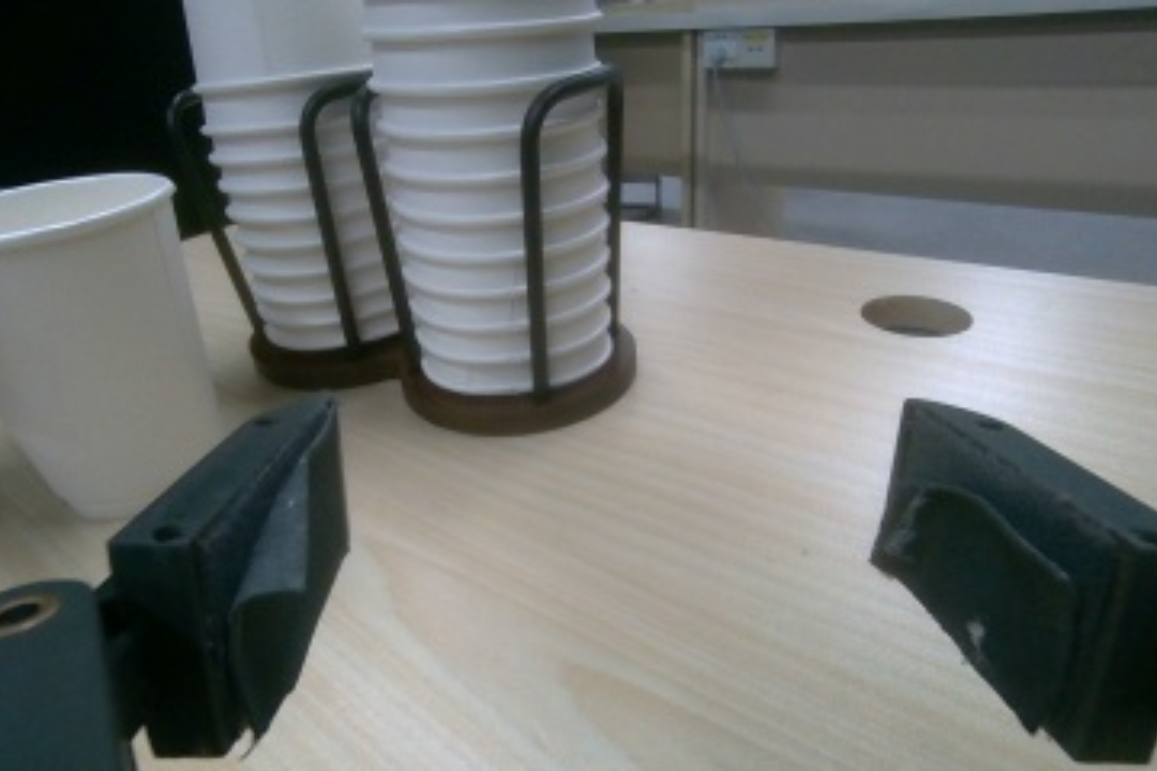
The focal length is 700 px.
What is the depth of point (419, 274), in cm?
27.3
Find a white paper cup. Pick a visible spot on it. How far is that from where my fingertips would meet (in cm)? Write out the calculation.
Where the fingertips would meet: at (603, 426), depth ≈ 11.2 cm
White paper cup: at (49, 258), depth ≈ 19.8 cm
Forward = object depth - fingertip depth = 19.8 - 11.2 = 8.6 cm
Right of the fingertips ≈ -15.1 cm
Down from the fingertips ≈ -4.3 cm
Straight-line distance = √(forward² + right² + down²) = √(8.6² + (-15.1)² + (-4.3)²) = 17.9 cm
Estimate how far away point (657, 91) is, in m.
1.58
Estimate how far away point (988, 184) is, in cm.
129.1
